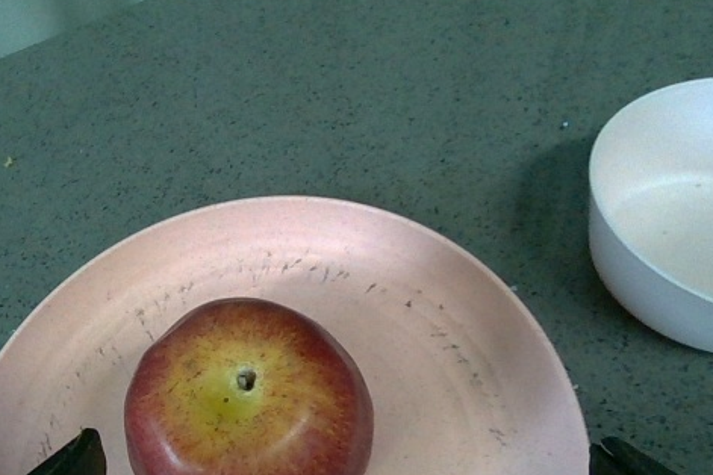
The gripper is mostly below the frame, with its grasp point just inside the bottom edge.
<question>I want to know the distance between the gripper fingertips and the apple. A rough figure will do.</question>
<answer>6 centimeters</answer>
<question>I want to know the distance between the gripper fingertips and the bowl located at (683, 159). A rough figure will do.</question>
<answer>26 centimeters</answer>
